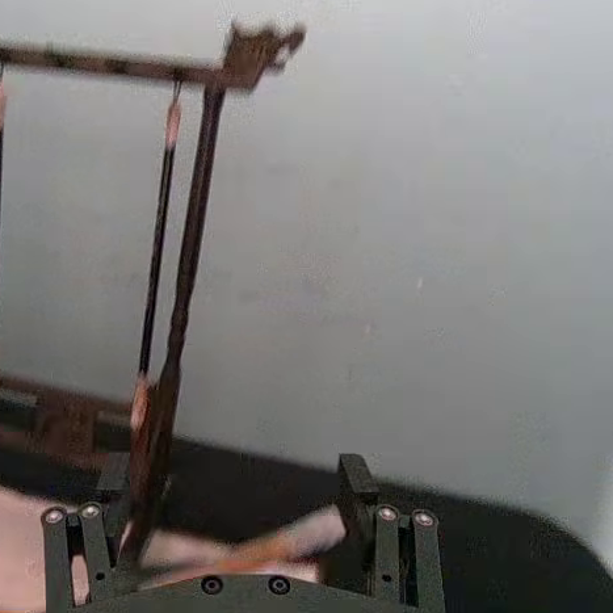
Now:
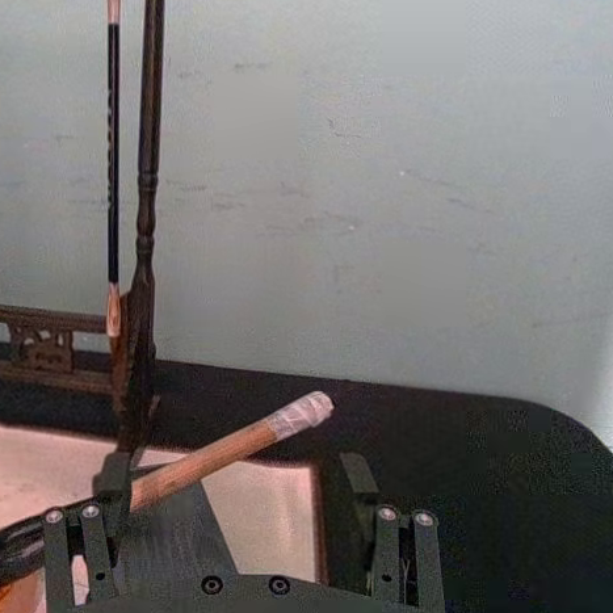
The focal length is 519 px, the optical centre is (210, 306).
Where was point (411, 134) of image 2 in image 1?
[431, 247]
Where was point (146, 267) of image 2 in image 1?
[175, 363]
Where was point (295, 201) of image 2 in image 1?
[317, 298]
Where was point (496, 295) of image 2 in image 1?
[505, 405]
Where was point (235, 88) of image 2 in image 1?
[269, 191]
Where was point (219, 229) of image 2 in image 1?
[242, 316]
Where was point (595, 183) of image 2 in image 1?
[603, 308]
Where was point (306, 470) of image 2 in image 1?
[314, 567]
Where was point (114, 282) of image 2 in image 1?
[144, 372]
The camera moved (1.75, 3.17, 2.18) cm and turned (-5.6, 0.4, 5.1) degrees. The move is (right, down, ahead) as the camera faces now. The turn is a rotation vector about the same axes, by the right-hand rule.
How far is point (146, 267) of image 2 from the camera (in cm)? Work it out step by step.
In image 1: (175, 363)
Lens distortion: small
Corrected for the turn = (175, 363) rotated by (5.6, -0.4, -5.1) degrees = (175, 315)
Shift in y = 315 − 267 = 48 px
Pixels from centre = 315 − 306 = 9 px
Depth = (focal length × move down − pixels from centre × move ahead) ÷ shift = (519 × 3.17 − 9 × 2.18) ÷ 48 = (1645.23 − 19.62) ÷ 48 = 1625.61 ÷ 48 = 33.9 cm
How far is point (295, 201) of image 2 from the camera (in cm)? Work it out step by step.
In image 1: (317, 298)
Lens distortion: small
Corrected for the turn = (317, 298) rotated by (5.6, -0.4, -5.1) degrees = (311, 238)
Shift in y = 238 − 201 = 37 px
Pixels from centre = 238 − 306 = -68 px
Depth = (focal length × move down − pixels from centre × move ahead) ÷ shift = (519 × 3.17 − (-68) × 2.18) ÷ 37 = (1645.23 − (-148.24)) ÷ 37 = 1793.47 ÷ 37 = 48.5 cm
